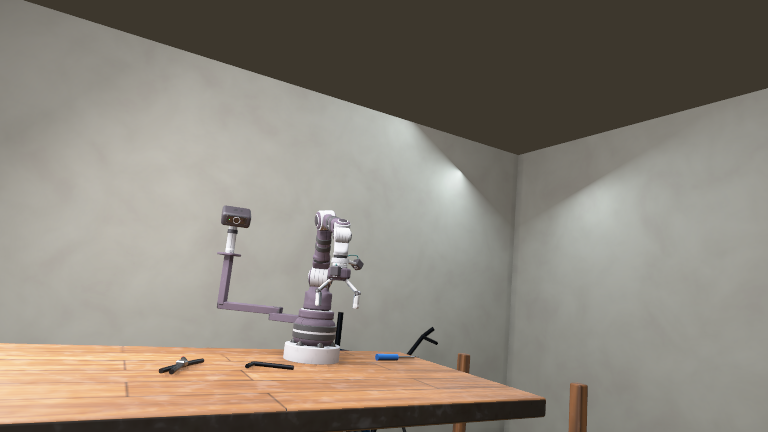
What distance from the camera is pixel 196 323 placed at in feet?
8.387

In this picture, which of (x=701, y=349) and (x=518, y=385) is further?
(x=518, y=385)

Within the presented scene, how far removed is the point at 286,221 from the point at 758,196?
260.0cm

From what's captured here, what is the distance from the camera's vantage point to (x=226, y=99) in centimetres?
274.8

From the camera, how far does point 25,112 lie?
2254mm

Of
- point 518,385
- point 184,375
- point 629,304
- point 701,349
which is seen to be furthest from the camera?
point 518,385

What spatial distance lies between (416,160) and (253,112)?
1213 millimetres

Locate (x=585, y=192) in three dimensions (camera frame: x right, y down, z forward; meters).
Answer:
(1.446, -0.169, 3.305)

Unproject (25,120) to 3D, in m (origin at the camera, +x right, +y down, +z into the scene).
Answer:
(-1.752, -0.467, 2.251)

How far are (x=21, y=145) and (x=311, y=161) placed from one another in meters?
1.492

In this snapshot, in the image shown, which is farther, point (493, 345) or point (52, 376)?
point (493, 345)

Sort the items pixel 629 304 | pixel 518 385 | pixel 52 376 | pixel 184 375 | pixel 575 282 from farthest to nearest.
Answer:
pixel 518 385
pixel 575 282
pixel 629 304
pixel 184 375
pixel 52 376

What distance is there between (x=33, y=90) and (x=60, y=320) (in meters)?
1.142

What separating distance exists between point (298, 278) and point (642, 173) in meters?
2.293

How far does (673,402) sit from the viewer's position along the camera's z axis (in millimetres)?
2584

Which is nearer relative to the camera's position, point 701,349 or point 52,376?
point 52,376

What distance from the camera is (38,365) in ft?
3.282

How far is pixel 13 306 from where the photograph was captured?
7.105 feet

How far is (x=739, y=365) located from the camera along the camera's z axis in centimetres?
234.6

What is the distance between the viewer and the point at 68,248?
7.522 feet

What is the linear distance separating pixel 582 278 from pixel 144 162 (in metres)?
2.870

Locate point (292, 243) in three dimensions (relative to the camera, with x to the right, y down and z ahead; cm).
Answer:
(-57.1, 17.2, 287.3)

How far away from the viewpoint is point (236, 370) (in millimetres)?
1151
